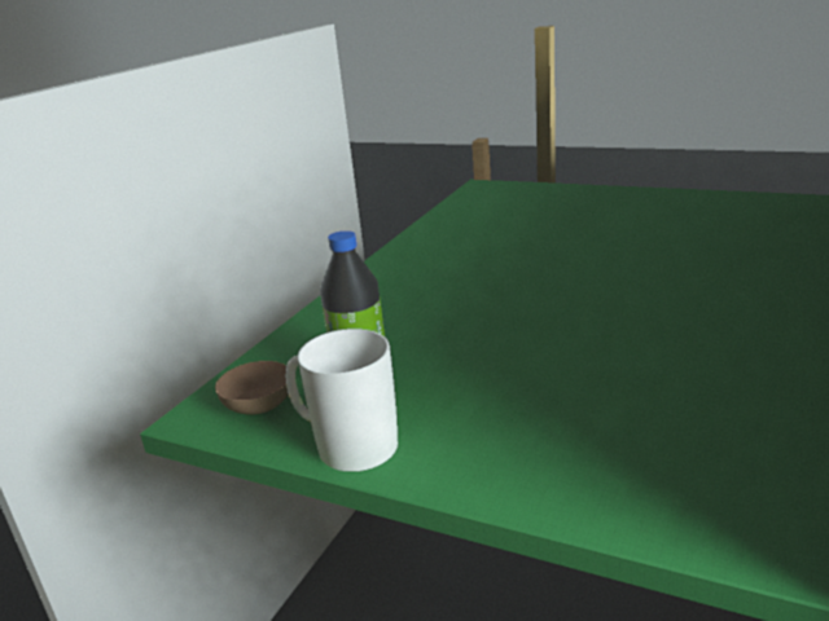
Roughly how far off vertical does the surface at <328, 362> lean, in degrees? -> 1 deg
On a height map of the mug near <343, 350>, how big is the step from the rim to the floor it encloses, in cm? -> 11.0 centimeters
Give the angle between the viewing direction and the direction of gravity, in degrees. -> 64 deg
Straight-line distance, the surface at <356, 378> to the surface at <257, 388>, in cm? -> 24.1 centimeters
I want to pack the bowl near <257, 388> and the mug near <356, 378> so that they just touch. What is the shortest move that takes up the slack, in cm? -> 4.3 centimeters
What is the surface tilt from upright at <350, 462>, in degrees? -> 4 deg
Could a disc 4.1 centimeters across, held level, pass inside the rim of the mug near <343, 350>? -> yes
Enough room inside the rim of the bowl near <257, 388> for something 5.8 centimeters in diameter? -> yes
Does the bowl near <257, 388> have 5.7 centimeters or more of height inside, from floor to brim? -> no
